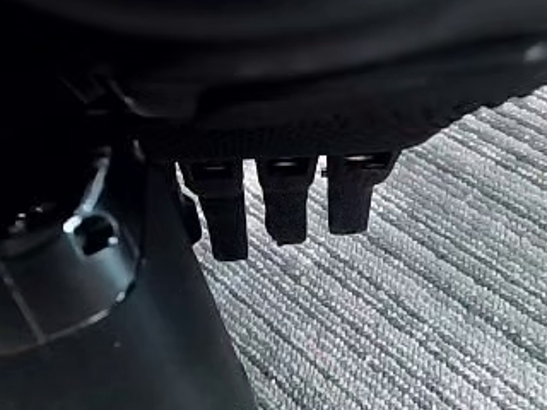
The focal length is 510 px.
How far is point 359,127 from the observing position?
0.070 m

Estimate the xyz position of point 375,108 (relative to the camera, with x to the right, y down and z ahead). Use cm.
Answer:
(1.2, -1.1, 6.4)

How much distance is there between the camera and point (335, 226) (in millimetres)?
135

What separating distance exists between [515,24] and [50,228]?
0.052 metres

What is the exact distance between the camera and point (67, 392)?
62 millimetres

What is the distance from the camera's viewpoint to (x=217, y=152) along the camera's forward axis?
0.240ft

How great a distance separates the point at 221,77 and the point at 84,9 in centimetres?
1.5

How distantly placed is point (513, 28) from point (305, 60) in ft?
0.067

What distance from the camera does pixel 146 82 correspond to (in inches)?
2.25

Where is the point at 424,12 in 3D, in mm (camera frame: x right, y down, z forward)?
(14, -17, 53)

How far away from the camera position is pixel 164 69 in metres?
0.055

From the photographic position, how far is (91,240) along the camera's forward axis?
6.0 cm

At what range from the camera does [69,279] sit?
5.8 centimetres

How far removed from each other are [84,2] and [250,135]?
2.7 cm

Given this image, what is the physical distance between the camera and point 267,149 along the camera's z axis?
7.4cm

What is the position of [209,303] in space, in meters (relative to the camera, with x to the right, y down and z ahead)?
(-0.010, 0.015, 0.077)
